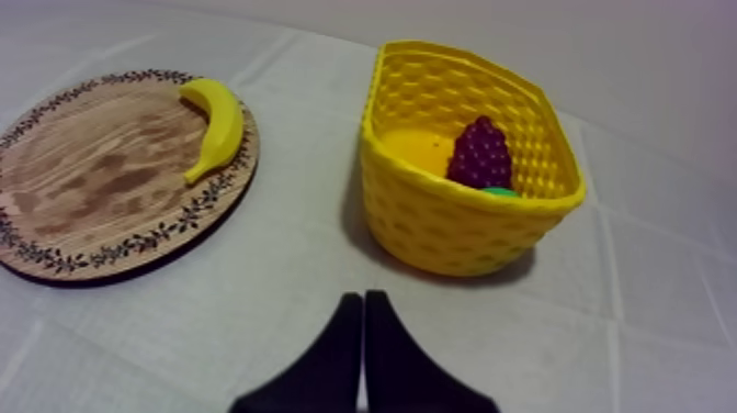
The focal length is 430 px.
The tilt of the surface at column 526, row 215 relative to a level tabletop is 87°.
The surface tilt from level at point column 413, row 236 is 81°.
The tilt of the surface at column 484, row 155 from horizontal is 14°.
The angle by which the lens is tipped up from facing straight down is 45°.
